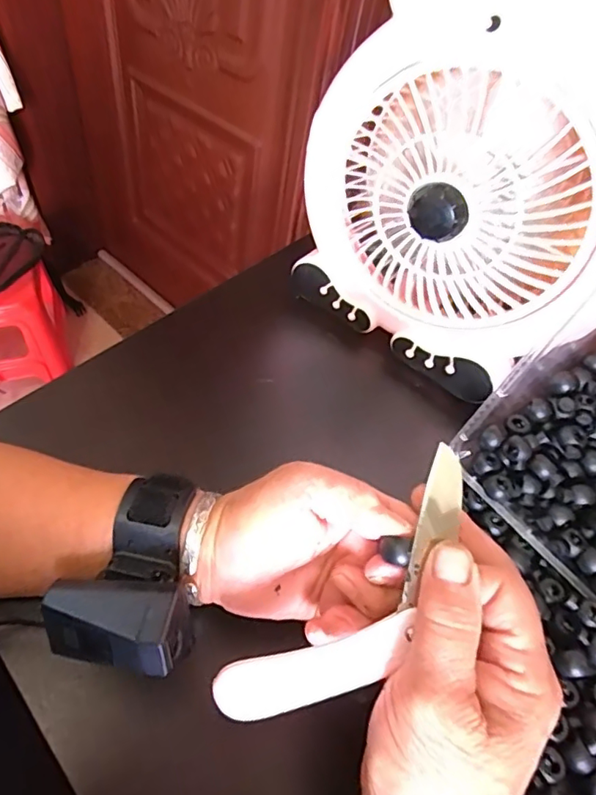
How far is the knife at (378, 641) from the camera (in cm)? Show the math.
Opposite edges: (460, 462), (220, 712)
True size across the line of sight ~ 15.1 cm
Size in the image = sqrt((460 - 220)**2 + (712 - 462)**2) = 347 px
Focal length ~ 520 px
Distance from the camera = focal length * true size / size in the image = 520 * 15.1 / 347 = 22.6 cm
